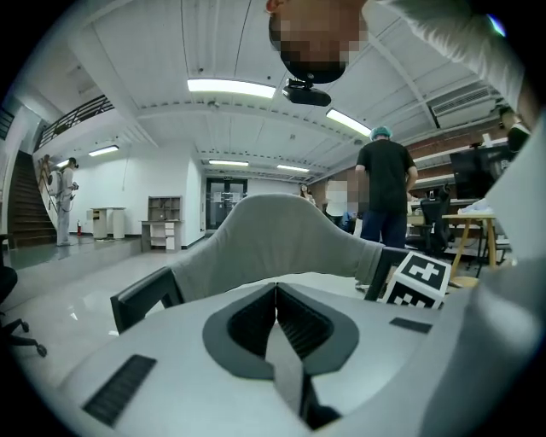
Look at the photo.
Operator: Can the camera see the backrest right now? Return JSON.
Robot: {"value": true}
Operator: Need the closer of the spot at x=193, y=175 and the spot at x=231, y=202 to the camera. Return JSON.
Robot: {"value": "spot at x=193, y=175"}
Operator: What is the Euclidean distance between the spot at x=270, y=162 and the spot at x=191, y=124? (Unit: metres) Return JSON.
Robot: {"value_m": 2.64}
